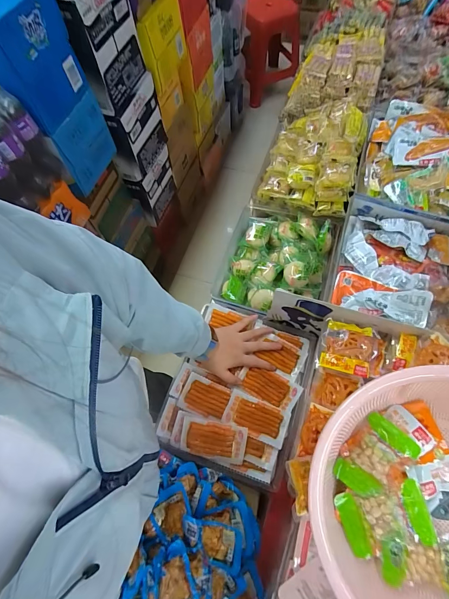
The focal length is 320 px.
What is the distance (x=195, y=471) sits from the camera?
565mm

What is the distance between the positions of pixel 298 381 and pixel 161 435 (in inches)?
11.27

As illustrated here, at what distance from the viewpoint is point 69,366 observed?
0.738ft

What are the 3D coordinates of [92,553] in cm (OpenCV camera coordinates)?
(-9.9, 19.0, 23.6)

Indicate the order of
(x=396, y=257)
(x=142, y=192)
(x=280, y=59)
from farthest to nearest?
(x=280, y=59), (x=142, y=192), (x=396, y=257)

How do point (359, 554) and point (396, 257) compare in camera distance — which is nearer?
point (359, 554)

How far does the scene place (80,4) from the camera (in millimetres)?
759

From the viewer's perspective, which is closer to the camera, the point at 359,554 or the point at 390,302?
the point at 359,554

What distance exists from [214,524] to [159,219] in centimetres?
119.7

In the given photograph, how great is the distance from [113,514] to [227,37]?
2127 millimetres

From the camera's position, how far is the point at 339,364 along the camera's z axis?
0.53 meters

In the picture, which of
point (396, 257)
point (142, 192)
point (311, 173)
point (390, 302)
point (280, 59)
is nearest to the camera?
point (390, 302)

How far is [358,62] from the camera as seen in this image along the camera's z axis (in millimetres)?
840

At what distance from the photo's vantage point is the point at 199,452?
577 mm

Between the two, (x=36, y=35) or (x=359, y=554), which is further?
(x=36, y=35)

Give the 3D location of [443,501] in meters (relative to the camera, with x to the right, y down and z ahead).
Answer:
(0.293, 0.271, 0.423)

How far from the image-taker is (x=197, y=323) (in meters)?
0.56

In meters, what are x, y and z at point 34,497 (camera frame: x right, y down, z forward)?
(-0.124, 0.129, 0.205)

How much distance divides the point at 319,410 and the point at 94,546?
360 mm

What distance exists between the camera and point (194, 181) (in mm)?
1620

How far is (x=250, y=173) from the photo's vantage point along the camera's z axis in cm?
201.0

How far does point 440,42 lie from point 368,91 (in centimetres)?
44.4

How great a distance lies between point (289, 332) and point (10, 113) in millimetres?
762
